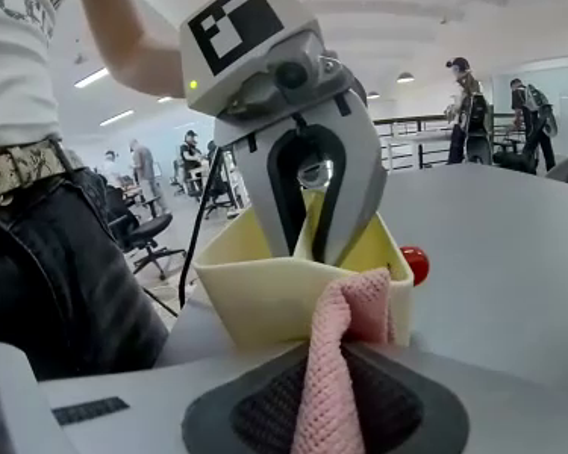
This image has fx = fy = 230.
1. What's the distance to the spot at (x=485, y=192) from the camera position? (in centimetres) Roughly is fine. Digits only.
36
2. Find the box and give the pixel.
(x=300, y=285)
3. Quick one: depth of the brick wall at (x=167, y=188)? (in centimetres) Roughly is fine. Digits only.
No brick wall visible
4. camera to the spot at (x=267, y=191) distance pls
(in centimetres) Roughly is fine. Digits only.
15
